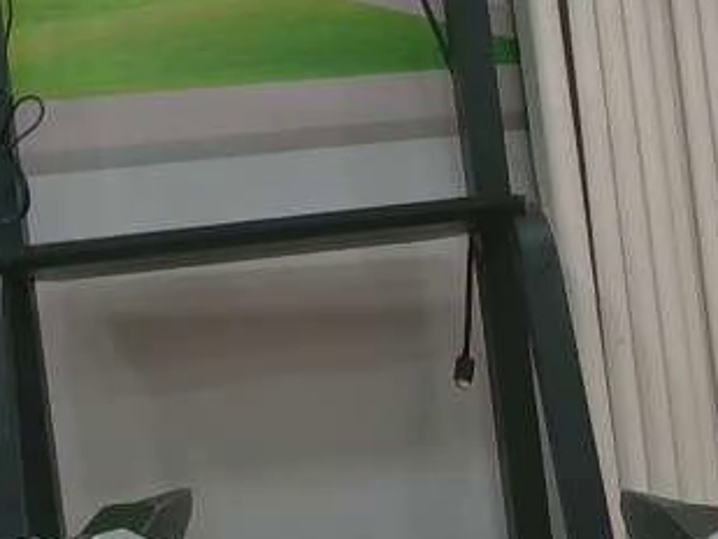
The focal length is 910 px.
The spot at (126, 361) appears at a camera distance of 106.1 cm.
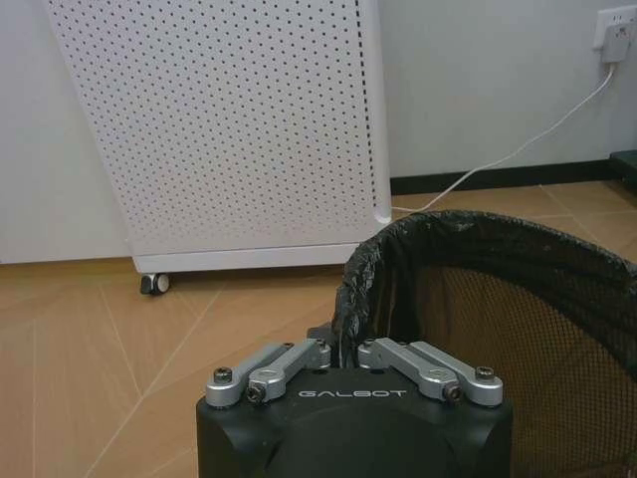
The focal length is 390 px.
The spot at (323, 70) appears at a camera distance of 61.6 cm.
